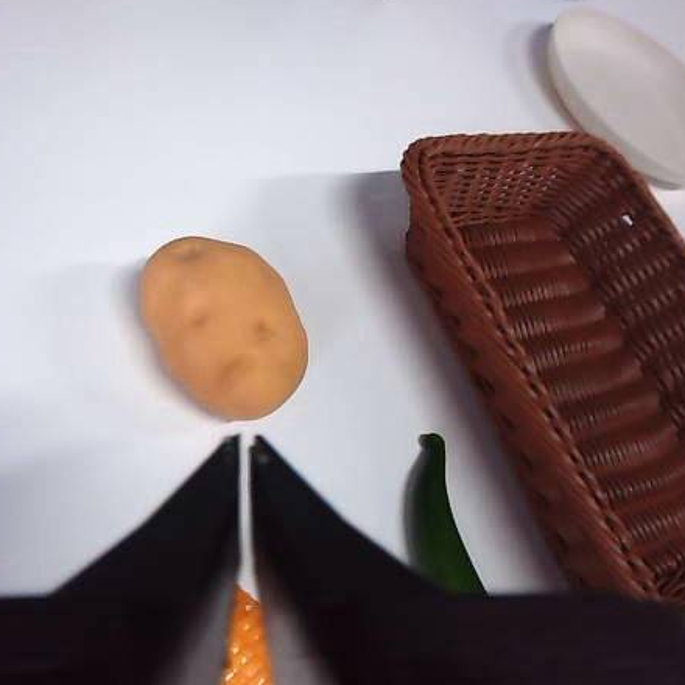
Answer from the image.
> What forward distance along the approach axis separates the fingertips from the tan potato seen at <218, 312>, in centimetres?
Something like 17 centimetres.
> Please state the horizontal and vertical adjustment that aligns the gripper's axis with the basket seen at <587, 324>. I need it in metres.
Aligning the claw with the basket seen at <587, 324> in the gripper's own frame takes 0.21 metres to the right and 0.09 metres down.
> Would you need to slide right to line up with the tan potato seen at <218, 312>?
no
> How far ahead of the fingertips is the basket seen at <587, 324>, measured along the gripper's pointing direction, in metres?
Looks like 0.30 metres.
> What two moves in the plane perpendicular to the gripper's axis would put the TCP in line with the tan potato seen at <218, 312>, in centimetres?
The gripper should go 1 centimetre to the left and 3 centimetres down.
